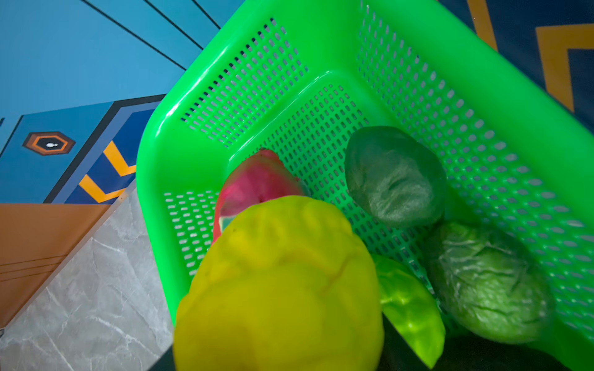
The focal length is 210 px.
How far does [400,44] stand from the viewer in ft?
0.449

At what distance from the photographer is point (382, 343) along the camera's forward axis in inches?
2.45

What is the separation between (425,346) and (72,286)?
0.621m

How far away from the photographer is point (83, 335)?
395mm

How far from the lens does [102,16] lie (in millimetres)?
213

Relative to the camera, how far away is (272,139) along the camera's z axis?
0.258 m

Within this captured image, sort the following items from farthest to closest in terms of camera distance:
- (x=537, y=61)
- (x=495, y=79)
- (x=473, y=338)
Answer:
1. (x=537, y=61)
2. (x=473, y=338)
3. (x=495, y=79)

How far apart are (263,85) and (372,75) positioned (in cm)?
10.9

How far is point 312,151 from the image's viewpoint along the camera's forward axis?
0.235 metres

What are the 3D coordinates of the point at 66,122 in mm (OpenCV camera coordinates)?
(-293, -70, 271)

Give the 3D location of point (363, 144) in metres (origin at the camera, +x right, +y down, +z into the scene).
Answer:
(0.056, -0.025, 0.162)

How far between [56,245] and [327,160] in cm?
60.7

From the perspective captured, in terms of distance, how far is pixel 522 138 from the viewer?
0.098 m

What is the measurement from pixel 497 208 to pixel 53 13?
400mm

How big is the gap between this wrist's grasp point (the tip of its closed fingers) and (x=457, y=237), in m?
0.119

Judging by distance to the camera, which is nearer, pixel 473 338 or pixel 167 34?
pixel 473 338

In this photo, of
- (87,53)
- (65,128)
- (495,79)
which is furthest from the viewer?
(65,128)

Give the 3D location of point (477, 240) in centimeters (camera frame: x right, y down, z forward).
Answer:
(11.8, 3.6, 13.1)

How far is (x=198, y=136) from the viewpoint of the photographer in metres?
0.236

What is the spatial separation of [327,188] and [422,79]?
12.1 centimetres

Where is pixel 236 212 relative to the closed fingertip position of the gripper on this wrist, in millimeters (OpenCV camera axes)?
(-37, -29, 52)

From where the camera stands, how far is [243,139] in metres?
0.267

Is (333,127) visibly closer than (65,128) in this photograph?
Yes

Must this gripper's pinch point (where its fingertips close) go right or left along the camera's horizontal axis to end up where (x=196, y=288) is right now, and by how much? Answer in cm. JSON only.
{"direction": "left", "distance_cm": 2.8}

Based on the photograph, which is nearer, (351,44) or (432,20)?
(432,20)

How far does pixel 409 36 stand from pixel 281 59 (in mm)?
121

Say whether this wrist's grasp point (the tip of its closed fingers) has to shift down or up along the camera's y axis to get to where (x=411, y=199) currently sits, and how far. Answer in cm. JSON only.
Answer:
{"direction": "up", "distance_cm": 3.8}
